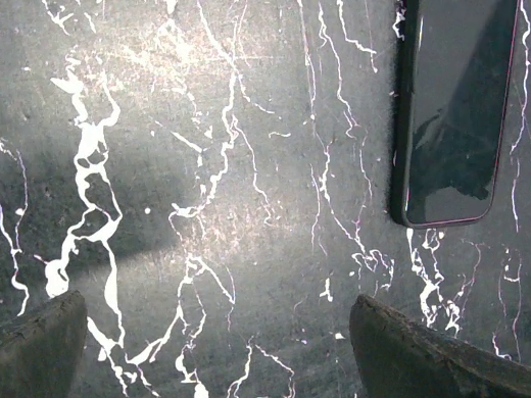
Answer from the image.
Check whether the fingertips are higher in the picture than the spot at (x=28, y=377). yes
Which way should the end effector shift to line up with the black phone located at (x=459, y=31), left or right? right
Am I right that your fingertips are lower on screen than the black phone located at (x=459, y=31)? yes
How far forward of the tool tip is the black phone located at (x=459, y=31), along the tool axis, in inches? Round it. 7
